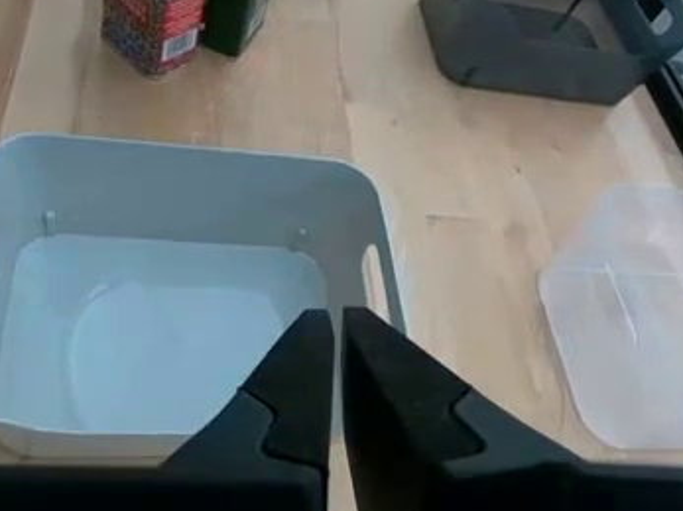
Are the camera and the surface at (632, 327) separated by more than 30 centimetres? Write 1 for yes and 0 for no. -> 1
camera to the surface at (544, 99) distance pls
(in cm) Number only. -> 55.4
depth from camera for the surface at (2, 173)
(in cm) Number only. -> 28.3
